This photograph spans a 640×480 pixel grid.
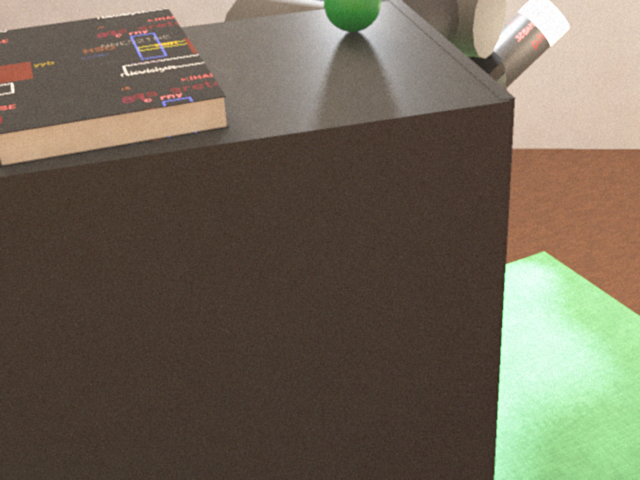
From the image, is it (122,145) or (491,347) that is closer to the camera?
(122,145)

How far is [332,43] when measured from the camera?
85.6 centimetres

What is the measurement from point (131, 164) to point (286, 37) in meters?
0.265

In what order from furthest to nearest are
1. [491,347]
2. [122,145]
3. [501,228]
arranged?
[491,347], [501,228], [122,145]

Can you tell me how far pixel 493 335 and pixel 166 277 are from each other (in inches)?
11.50

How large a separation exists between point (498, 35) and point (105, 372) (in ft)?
2.657

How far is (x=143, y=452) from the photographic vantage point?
798mm

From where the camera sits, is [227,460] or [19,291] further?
[227,460]

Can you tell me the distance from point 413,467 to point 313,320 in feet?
0.665

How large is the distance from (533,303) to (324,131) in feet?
2.792

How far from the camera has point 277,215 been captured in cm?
72.0

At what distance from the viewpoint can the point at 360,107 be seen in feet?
2.379

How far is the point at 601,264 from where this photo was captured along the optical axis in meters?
3.244

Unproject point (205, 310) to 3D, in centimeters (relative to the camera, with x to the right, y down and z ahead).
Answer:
(-8.9, 5.5, 74.5)

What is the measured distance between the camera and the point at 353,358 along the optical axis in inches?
31.66

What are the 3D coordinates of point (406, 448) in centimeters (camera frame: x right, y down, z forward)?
(7.9, 19.0, 87.0)

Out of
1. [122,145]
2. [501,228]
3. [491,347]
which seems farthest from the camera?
[491,347]

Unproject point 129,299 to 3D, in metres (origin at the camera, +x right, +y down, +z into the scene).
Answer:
(-0.144, 0.045, 0.724)

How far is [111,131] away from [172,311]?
149 millimetres

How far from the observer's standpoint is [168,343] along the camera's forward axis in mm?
752

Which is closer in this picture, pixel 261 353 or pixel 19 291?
pixel 19 291

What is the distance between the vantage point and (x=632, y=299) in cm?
305.7

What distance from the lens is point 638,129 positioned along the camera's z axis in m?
3.955
